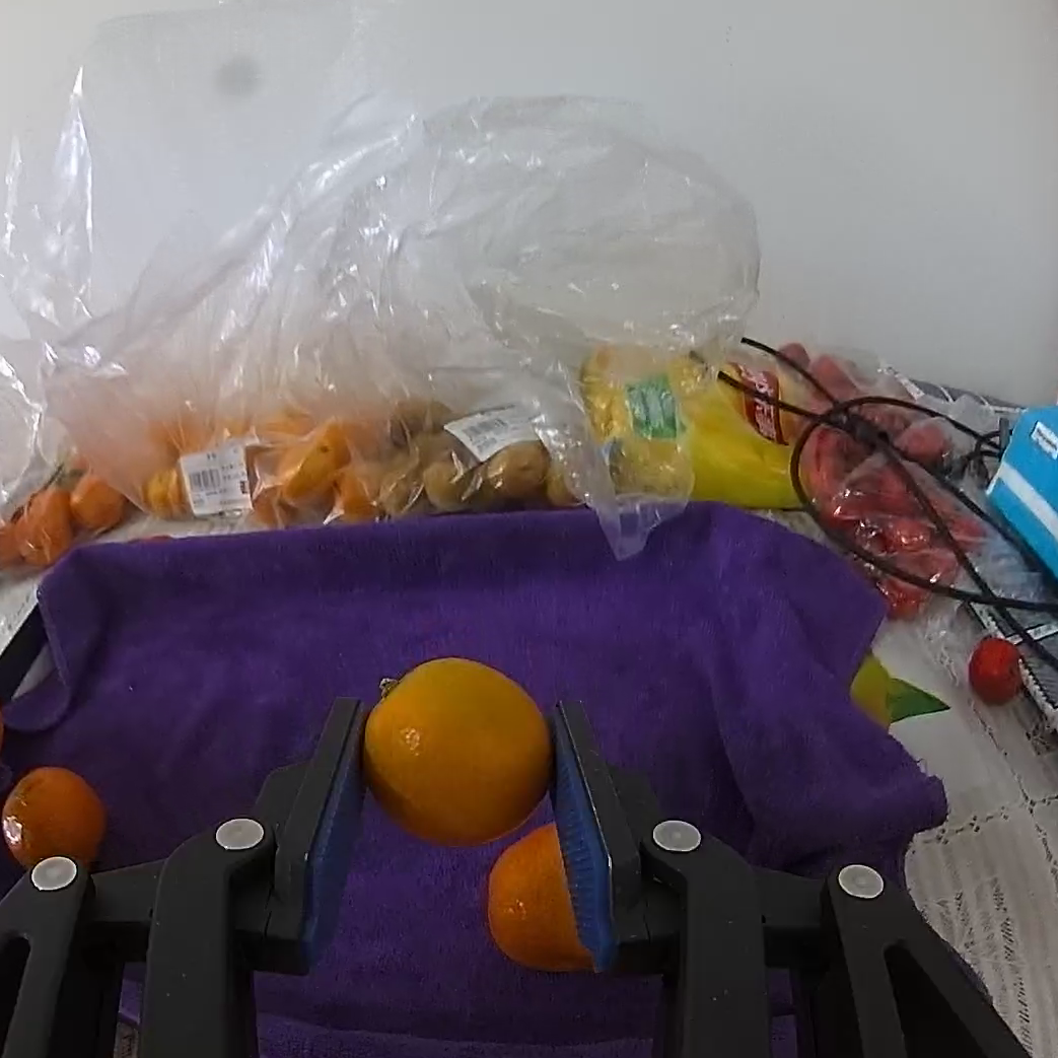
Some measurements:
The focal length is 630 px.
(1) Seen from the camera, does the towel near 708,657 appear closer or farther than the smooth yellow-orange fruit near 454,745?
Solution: farther
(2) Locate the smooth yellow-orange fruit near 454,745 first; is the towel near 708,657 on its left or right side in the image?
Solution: right
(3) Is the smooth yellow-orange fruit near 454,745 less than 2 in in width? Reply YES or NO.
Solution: YES
